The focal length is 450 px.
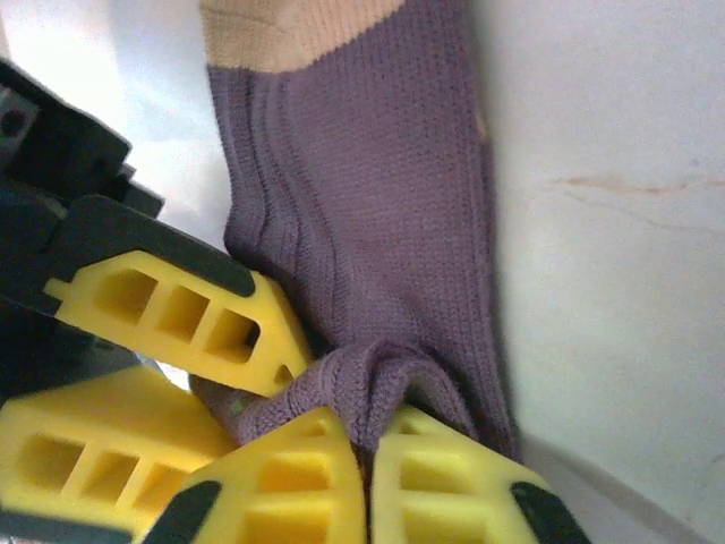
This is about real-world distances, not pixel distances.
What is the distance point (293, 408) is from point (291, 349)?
0.02m

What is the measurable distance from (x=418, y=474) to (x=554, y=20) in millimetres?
76

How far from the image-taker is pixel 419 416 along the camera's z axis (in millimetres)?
85

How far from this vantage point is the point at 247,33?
120mm

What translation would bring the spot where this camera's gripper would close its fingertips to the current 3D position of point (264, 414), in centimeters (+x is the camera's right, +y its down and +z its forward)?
(-2.2, -0.3, 0.2)

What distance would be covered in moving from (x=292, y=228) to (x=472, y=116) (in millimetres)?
61

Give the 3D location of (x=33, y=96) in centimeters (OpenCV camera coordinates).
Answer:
(-7.4, -3.9, 9.9)

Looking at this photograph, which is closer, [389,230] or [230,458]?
[230,458]

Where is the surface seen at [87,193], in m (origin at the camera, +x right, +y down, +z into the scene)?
(-0.072, -0.021, 0.117)

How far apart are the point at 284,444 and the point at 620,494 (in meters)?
0.06

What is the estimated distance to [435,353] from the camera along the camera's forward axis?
0.319ft

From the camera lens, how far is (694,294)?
6.5cm

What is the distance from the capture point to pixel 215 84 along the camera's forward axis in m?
0.13

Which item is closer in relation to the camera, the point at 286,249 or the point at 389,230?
the point at 389,230

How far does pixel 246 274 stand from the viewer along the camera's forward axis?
0.10m

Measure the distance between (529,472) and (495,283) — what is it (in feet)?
0.12

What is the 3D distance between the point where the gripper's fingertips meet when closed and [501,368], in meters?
0.03

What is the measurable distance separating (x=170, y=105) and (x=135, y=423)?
0.481 feet

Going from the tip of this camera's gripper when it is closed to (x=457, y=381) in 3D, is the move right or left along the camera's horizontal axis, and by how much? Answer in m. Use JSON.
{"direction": "right", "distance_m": 0.019}

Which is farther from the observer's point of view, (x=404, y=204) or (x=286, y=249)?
(x=286, y=249)

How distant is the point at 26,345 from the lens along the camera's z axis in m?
0.11

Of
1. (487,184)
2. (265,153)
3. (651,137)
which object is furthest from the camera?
(265,153)

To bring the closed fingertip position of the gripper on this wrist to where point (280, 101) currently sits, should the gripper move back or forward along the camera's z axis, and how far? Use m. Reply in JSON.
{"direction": "forward", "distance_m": 0.021}

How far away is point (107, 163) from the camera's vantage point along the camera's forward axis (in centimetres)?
12.0

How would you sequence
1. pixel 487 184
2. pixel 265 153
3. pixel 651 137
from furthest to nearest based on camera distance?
1. pixel 265 153
2. pixel 487 184
3. pixel 651 137

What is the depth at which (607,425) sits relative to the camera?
3.14 inches

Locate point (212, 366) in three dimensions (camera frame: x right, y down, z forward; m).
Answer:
(-0.033, 0.021, 0.099)
